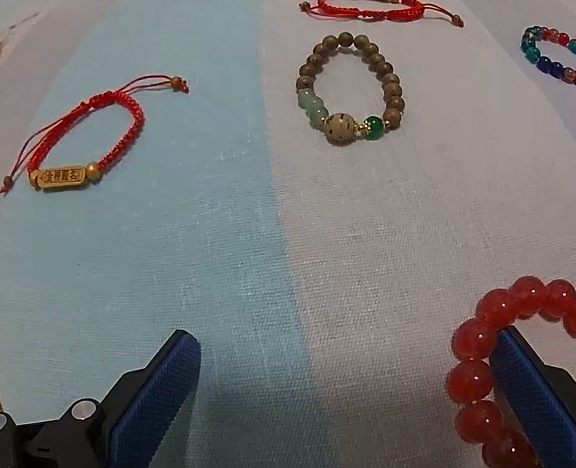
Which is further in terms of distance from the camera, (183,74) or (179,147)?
(183,74)

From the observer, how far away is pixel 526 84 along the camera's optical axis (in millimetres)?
160

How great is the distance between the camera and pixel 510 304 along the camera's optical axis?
102mm

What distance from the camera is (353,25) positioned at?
19.2 cm

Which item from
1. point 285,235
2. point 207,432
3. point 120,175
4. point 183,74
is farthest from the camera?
point 183,74

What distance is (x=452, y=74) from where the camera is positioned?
0.538 ft

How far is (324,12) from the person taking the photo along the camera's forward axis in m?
0.199

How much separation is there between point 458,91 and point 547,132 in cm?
5.0

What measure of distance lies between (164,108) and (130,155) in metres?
0.031

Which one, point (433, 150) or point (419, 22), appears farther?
point (419, 22)

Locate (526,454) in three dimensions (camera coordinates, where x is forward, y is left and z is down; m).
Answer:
(0.078, -0.070, 0.069)

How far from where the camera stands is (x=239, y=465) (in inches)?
3.68

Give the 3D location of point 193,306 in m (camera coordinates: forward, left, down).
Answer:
(0.119, 0.033, 0.024)

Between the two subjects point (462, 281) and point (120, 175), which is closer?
point (462, 281)

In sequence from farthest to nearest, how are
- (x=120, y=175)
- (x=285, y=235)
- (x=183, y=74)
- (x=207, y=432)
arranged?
1. (x=183, y=74)
2. (x=120, y=175)
3. (x=285, y=235)
4. (x=207, y=432)

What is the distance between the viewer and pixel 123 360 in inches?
4.39

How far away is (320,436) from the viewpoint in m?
0.095

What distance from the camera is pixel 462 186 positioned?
0.130 metres

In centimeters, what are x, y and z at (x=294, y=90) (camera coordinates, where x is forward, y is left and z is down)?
(16.2, -0.1, -6.8)

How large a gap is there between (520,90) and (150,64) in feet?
0.700

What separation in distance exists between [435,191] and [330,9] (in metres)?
0.145

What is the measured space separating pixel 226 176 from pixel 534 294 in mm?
123

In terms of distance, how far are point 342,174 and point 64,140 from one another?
0.484ft
